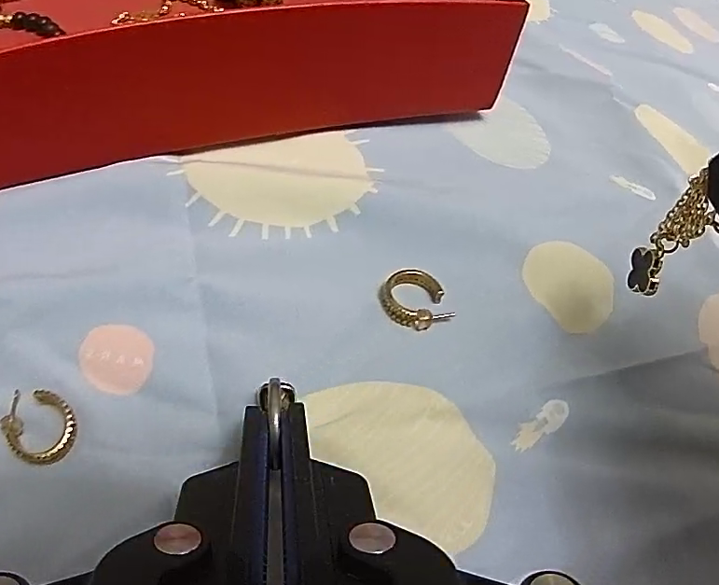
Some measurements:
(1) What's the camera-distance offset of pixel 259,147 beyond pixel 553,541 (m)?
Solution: 0.059
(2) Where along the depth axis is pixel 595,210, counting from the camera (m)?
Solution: 0.206
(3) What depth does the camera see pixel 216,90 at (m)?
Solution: 0.163
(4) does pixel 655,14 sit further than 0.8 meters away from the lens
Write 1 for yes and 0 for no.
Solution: 0
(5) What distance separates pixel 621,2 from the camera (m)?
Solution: 0.367
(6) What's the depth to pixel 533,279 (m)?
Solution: 0.178
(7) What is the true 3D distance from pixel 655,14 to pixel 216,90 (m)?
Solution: 0.380
